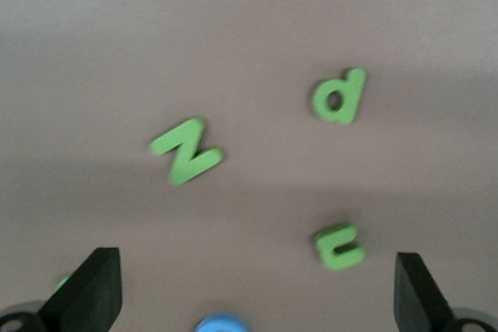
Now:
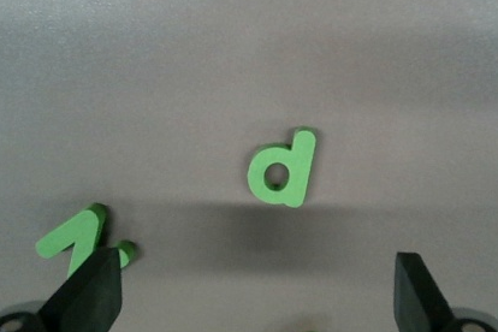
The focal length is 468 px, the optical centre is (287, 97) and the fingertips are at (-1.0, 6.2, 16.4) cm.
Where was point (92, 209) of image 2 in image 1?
[195, 120]
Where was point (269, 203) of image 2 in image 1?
[327, 121]
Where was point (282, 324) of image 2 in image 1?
[327, 214]
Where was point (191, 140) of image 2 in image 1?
[274, 72]
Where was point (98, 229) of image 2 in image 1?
[198, 134]
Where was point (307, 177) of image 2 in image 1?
[357, 102]
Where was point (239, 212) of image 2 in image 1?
[304, 127]
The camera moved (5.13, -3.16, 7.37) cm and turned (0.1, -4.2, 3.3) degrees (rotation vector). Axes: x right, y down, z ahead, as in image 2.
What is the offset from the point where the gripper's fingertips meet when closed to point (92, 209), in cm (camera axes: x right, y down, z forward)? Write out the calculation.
Match in image 1: (195, 120)
Lens distortion: small
Corrected for the turn = (195, 120) rotated by (-0.1, 4.2, -3.3) degrees = (232, 125)
Shift in x = 232 - 92 = 140 px
Pixels from centre = 232 - 287 = -55 px
Depth = (focal length * move right - pixels from centre * move ahead) / shift = (468 * 5.13 - (-55) * 7.37) / 140 = (2400.84 - (-405.35)) / 140 = 2806.19 / 140 = 20.0 cm
Right of the camera = (x - centre x) * depth / focal length = (92 - 287) * 20.0 / 468 = -8.3 cm
Down from the camera = (y - centre y) * depth / focal length = (209 - 97) * 20.0 / 468 = 4.8 cm
Offset = (right, down, depth) - fingertips = (-8.3, 4.8, 20.0) - (-1.0, 6.2, 16.4) = (-7.3, -1.4, 3.6) cm
If I closed now, would that point be between the fingertips? no
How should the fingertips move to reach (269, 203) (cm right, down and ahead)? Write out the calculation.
Match in image 1: (327, 121)
Lens distortion: small
Corrected for the turn = (327, 121) rotated by (-0.1, 4.2, -3.3) degrees = (363, 119)
Shift in x = 363 - 269 = 94 px
Pixels from centre = 363 - 287 = 76 px
Depth = (focal length * move right - pixels from centre * move ahead) / shift = (468 * 5.13 - 76 * 7.37) / 94 = (2400.84 - 560.12) / 94 = 1840.72 / 94 = 19.6 cm
Right of the camera = (x - centre x) * depth / focal length = (269 - 287) * 19.6 / 468 = -0.8 cm
Down from the camera = (y - centre y) * depth / focal length = (203 - 97) * 19.6 / 468 = 4.4 cm
Offset = (right, down, depth) - fingertips = (-0.8, 4.4, 19.6) - (-1.0, 6.2, 16.4) = (0.2, -1.8, 3.2) cm
If I closed now, would that point be between the fingertips? no
